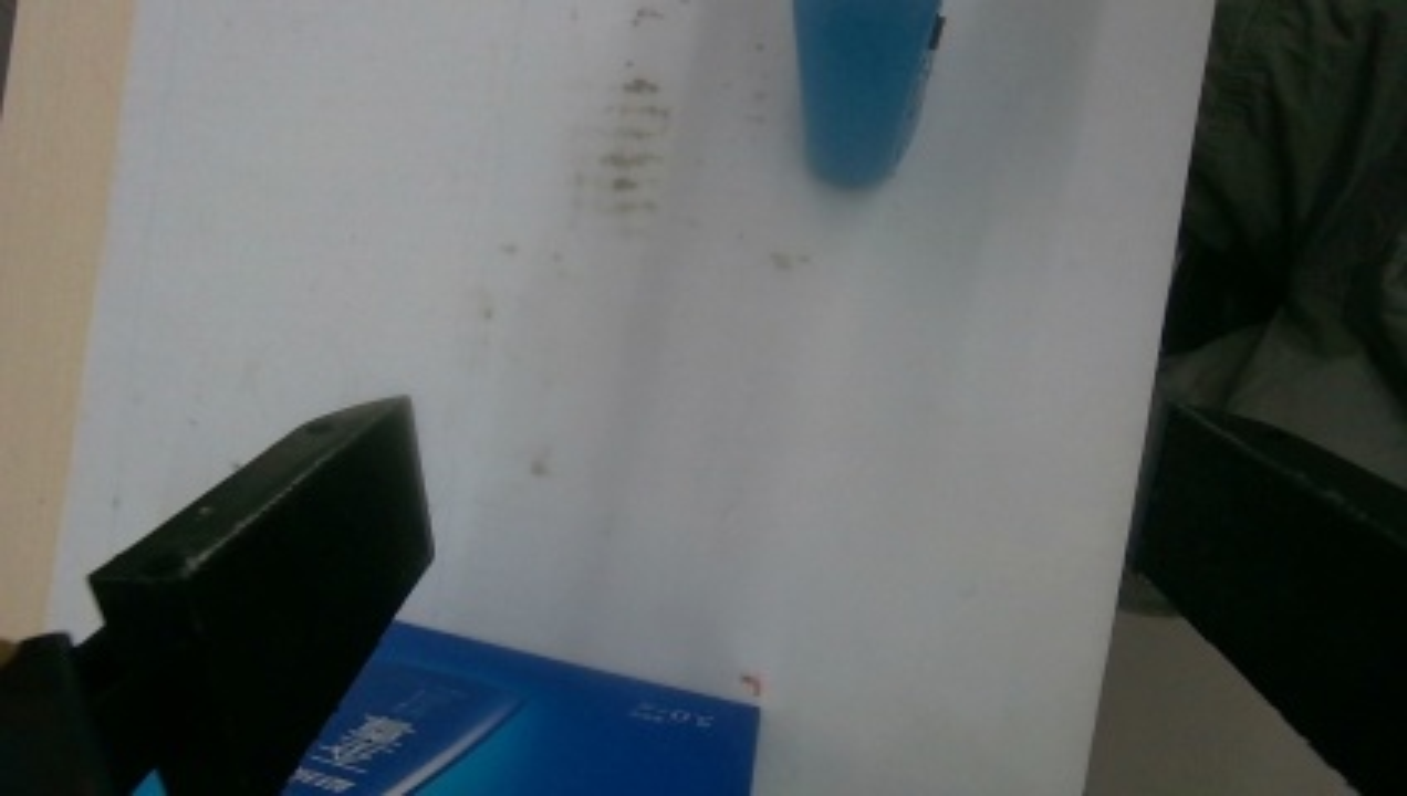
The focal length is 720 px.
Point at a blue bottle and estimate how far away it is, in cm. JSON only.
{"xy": [867, 41], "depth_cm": 21.5}
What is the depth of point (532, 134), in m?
0.33
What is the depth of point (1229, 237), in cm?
46.4
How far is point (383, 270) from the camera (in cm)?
34.2
